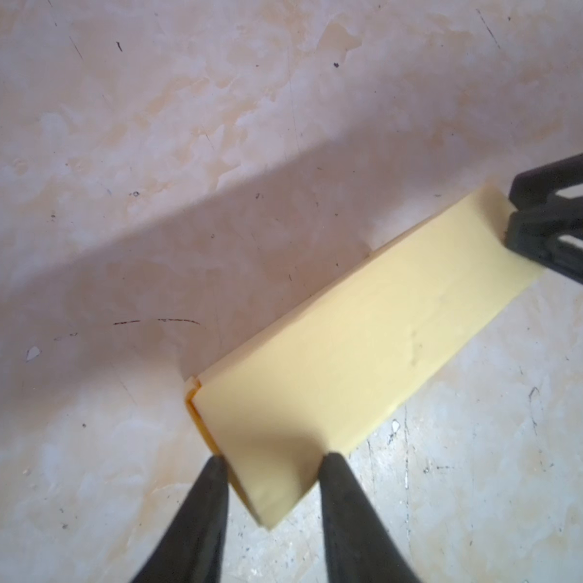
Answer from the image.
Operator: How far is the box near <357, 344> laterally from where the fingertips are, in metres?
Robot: 0.029 m to the right.
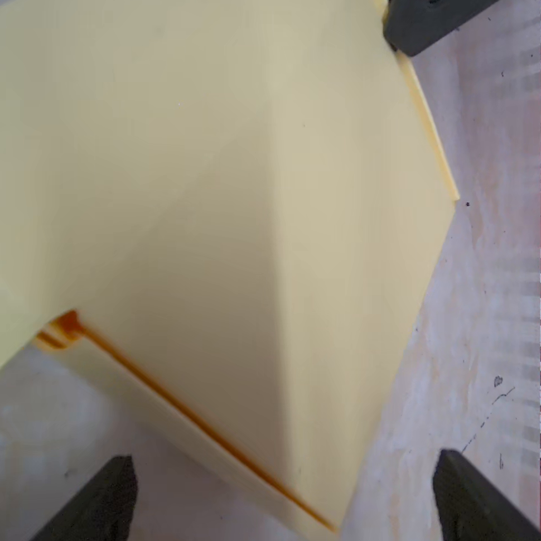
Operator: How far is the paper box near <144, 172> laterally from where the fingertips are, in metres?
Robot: 0.029 m to the left.
